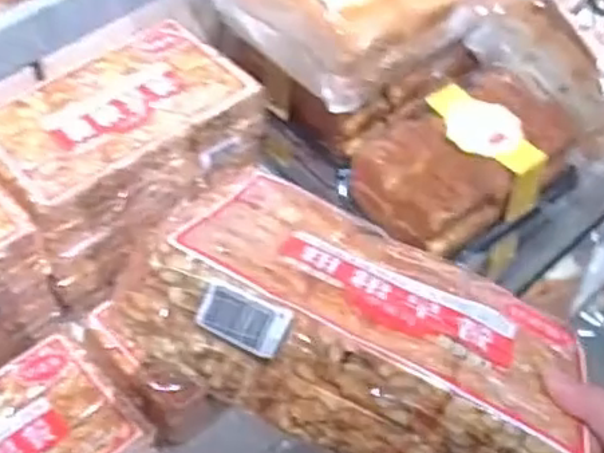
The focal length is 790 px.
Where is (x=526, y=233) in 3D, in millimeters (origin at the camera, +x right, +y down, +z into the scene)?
(221, 8, 778)

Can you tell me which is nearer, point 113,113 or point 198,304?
point 198,304

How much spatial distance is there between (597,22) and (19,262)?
22.21 inches

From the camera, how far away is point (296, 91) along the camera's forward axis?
79.9cm

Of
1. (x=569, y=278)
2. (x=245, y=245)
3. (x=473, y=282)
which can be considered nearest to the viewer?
(x=245, y=245)

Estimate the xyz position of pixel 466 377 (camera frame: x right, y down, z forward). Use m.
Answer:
(0.078, 0.071, 0.368)

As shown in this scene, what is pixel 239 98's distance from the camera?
722mm

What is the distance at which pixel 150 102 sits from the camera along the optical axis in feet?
2.34

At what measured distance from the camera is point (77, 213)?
2.161 ft

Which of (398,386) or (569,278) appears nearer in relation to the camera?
(398,386)

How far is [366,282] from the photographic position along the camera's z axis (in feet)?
1.34

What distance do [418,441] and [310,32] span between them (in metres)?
0.45

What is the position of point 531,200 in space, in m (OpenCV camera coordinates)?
(0.215, -0.024, 0.743)

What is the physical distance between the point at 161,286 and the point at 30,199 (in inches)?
11.69

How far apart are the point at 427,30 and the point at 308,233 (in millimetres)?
368

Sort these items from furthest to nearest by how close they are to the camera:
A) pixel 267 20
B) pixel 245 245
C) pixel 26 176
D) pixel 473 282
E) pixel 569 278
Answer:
1. pixel 569 278
2. pixel 267 20
3. pixel 26 176
4. pixel 473 282
5. pixel 245 245

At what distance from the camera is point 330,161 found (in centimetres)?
81.7

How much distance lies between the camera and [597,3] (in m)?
0.75

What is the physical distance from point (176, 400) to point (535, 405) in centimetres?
38.1

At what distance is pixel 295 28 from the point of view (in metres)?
0.73

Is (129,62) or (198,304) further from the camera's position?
(129,62)

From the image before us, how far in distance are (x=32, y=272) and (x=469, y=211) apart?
1.250 ft

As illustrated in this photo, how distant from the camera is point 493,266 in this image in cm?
75.8
